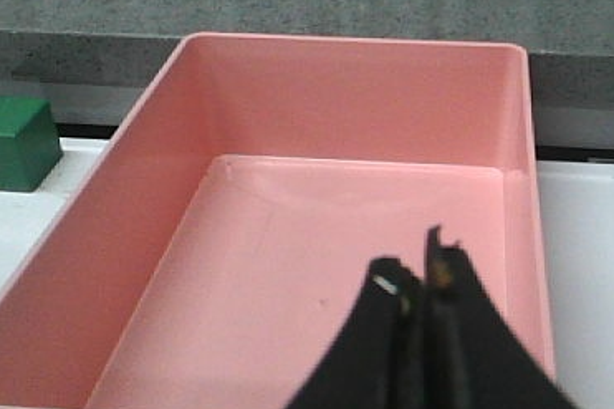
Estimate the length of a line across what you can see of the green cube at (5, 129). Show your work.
True size ≈ 6.8 cm
Edge pixels: (5, 96), (5, 189)
Apparent size = 189 - 96 = 93 px
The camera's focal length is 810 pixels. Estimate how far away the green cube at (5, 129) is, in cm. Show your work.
Distance from the camera = focal length * true size / apparent size = 810 * 6.8 / 93 = 59.2 cm
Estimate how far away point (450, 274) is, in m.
0.105
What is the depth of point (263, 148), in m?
0.613
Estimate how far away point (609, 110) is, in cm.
60.6
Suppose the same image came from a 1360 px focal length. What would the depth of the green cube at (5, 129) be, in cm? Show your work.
Distance from the camera = focal length * true size / apparent size = 1360 * 6.8 / 93 = 99.4 cm
